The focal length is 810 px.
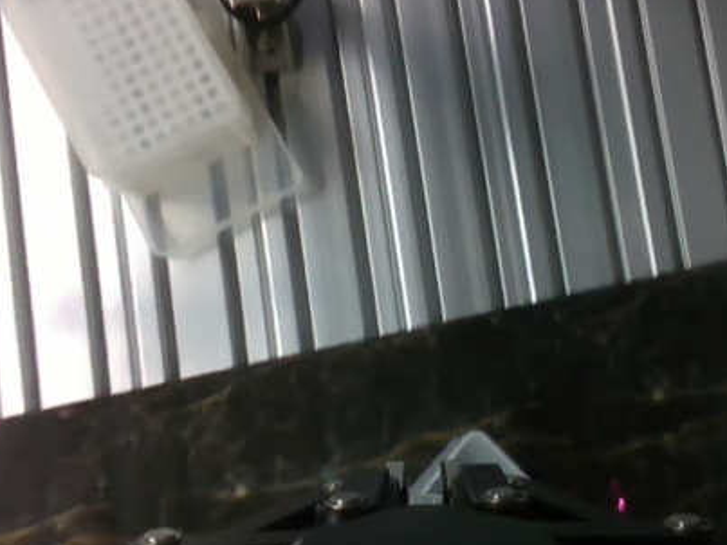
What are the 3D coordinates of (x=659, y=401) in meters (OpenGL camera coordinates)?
(0.181, -0.079, -0.487)

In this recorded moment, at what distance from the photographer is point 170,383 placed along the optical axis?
1.612 feet

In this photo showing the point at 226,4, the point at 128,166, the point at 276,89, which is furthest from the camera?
the point at 276,89

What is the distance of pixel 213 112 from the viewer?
44.4 centimetres

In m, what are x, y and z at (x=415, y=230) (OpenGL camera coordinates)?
(0.032, 0.026, -0.498)

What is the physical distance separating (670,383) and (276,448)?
0.789ft

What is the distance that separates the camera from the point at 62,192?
50.2cm

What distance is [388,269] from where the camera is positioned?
0.50 meters

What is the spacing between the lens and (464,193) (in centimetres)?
50.0

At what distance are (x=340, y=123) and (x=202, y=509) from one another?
0.24 meters

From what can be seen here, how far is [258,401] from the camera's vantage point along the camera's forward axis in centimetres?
49.0

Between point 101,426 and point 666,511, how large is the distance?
13.25 inches

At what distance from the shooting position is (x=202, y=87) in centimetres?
44.4

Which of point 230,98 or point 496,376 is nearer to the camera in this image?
point 230,98

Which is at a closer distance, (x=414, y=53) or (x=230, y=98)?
(x=230, y=98)

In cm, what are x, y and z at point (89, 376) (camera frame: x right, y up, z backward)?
(-15.8, -6.0, -49.2)

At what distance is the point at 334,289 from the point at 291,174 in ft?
0.25

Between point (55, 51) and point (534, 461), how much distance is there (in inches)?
13.75

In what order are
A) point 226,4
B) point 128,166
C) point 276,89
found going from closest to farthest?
point 128,166 < point 226,4 < point 276,89

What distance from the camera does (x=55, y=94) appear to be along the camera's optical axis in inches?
17.18

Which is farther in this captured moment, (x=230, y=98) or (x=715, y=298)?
(x=715, y=298)

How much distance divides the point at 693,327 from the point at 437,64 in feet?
0.75

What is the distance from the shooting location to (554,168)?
500 millimetres
